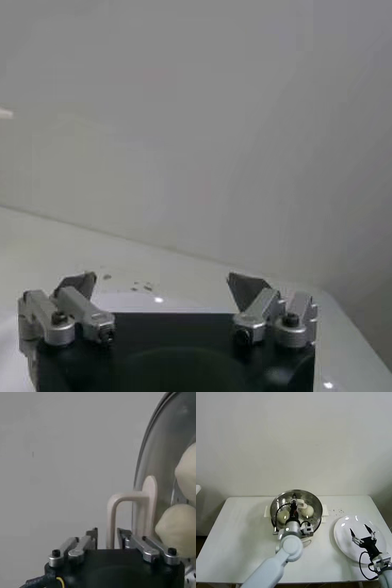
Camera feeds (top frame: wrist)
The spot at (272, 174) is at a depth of 56.8 centimeters.
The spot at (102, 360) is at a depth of 12.7 centimeters.
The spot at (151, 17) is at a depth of 53.3 centimeters.
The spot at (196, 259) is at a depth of 58.7 centimeters.
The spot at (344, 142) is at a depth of 55.5 centimeters.
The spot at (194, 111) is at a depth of 55.5 centimeters.
